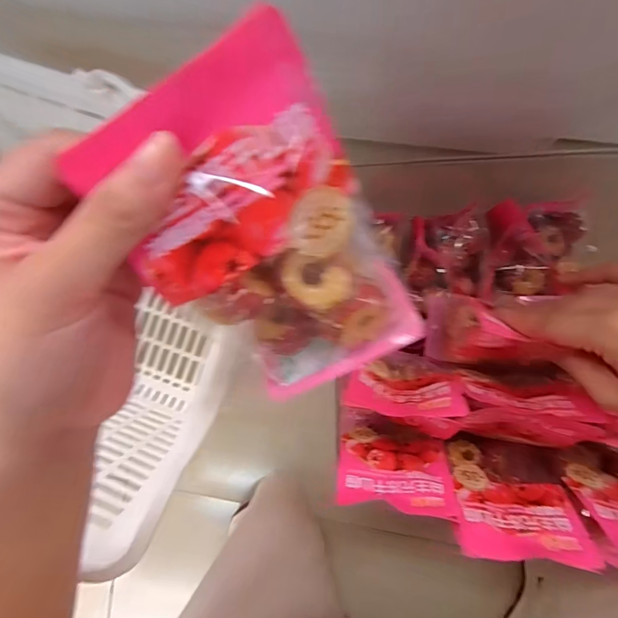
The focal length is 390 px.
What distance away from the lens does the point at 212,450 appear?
1.579ft

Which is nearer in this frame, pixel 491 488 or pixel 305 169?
pixel 305 169

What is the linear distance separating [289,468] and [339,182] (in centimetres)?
45.6

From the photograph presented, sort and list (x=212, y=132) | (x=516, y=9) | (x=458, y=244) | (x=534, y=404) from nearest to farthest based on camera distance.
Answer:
1. (x=212, y=132)
2. (x=534, y=404)
3. (x=458, y=244)
4. (x=516, y=9)

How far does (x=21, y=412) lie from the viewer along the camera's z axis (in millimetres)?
120

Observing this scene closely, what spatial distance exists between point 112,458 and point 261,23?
36.6cm

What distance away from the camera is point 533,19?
1.445 ft

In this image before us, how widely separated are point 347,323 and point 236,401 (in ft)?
1.20

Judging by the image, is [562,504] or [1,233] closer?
[1,233]

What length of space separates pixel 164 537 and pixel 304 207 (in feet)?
1.44

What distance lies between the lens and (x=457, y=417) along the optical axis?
0.25 meters

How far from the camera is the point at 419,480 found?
27.7 cm

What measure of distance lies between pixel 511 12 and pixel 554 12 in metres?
0.04

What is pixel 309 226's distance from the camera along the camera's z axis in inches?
5.32

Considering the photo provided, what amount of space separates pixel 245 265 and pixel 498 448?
0.30m

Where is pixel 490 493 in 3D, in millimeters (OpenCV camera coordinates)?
(128, 131, 284)

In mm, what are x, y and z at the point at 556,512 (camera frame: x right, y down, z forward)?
(166, 137, 270)

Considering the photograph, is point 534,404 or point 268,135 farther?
point 534,404

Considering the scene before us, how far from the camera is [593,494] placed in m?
0.27

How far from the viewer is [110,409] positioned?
6.29 inches

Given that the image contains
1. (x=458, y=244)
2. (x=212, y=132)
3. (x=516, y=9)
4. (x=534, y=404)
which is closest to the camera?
(x=212, y=132)

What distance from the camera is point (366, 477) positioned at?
28.5cm

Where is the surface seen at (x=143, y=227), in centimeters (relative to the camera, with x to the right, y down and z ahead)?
(-5.1, -2.5, 11.9)
